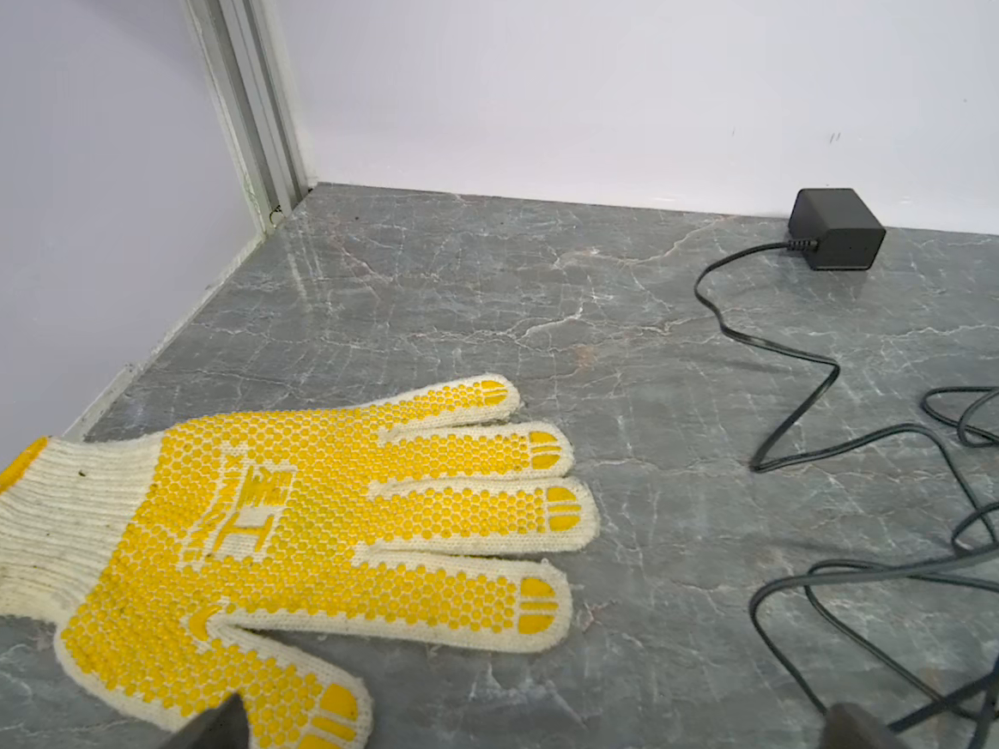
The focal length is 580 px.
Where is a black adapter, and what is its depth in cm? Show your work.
Position in the image: (830, 219)
Endpoints: (837, 189), (837, 269)
Size in the image = 269 - 189 = 80 px
Real size ~ 4.8 cm
Depth = focal length * real size / size in the image = 580 * 4.8 / 80 = 34.8 cm
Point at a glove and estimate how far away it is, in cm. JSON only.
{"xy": [195, 534], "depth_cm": 21.9}
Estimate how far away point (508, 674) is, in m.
0.190
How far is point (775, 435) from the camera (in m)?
0.255
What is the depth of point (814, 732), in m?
0.176
